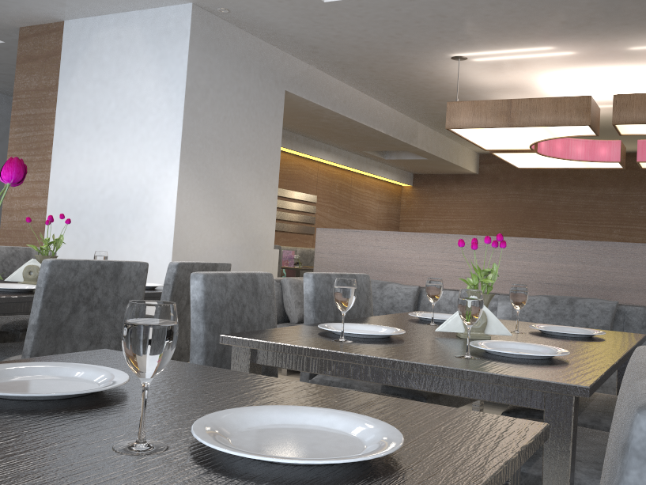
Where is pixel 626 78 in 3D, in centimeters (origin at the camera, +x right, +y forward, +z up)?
(265, 597, 143)

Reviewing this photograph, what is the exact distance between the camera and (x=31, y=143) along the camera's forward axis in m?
5.60

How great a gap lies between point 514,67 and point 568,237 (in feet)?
16.1

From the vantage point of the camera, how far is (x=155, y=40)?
500 cm

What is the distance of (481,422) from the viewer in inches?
34.3

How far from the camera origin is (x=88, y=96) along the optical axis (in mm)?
5301

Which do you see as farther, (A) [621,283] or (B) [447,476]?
(A) [621,283]

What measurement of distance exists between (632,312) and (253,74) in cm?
328

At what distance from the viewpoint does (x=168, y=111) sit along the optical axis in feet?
16.1

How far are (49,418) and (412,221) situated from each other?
10.8m

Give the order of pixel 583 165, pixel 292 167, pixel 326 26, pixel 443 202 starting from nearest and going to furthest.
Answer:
pixel 326 26, pixel 583 165, pixel 292 167, pixel 443 202

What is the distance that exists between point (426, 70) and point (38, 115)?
329cm

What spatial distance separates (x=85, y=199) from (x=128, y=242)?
0.56 meters

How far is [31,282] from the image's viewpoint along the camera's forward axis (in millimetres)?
2626

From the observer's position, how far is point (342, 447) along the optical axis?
72cm

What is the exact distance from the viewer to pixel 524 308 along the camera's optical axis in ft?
14.4

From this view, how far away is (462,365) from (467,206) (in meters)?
9.82

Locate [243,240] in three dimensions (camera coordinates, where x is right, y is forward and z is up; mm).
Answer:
(-627, 5531, 14)

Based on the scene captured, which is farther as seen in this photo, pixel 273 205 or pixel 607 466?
pixel 273 205

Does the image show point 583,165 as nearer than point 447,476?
No

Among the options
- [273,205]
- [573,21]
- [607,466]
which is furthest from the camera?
[273,205]

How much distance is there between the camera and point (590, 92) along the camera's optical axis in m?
6.56

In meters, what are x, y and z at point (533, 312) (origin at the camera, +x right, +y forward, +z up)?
(1.31, 4.34, -0.43)
